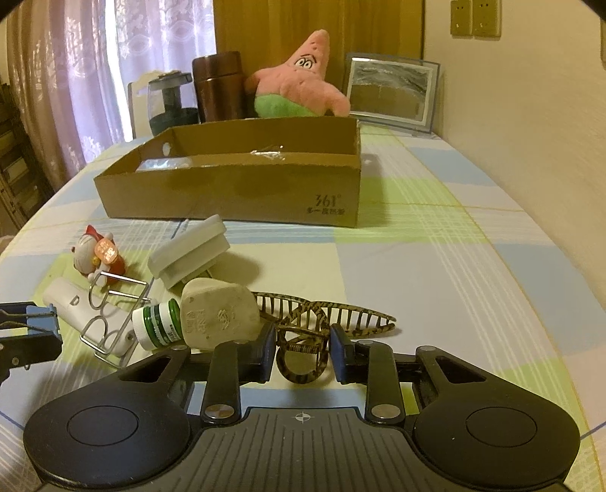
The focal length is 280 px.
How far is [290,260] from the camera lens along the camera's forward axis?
24.9 centimetres

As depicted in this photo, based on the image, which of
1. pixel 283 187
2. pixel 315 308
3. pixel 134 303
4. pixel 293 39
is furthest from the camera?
pixel 293 39

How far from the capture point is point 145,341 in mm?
163

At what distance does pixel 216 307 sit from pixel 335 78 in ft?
2.060

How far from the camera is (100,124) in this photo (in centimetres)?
124.1

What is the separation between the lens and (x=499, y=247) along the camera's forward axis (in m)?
0.252

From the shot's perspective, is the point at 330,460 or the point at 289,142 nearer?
the point at 330,460

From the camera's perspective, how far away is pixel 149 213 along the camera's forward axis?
12.10 inches

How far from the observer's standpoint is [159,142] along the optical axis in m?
0.411

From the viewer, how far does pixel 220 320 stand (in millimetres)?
164

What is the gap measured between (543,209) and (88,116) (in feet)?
6.688

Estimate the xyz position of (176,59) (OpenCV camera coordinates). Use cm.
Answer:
(-66.4, -106.2, 109.2)

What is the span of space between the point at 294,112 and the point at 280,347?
1.653ft

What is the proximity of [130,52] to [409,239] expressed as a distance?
1706 millimetres

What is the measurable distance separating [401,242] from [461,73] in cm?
43.1

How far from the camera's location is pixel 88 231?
0.233 m

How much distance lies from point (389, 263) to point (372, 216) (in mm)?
76

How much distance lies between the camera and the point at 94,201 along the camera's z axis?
370 millimetres

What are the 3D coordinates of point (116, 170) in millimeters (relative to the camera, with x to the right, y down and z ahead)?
(-264, -130, 323)

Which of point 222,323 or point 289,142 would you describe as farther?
point 289,142

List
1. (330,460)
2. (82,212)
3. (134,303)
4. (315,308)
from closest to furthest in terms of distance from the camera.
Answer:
(330,460) < (315,308) < (134,303) < (82,212)

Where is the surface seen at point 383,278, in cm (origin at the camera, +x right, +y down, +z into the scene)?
(6.7, 1.4, 22.7)

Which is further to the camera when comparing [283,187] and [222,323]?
[283,187]
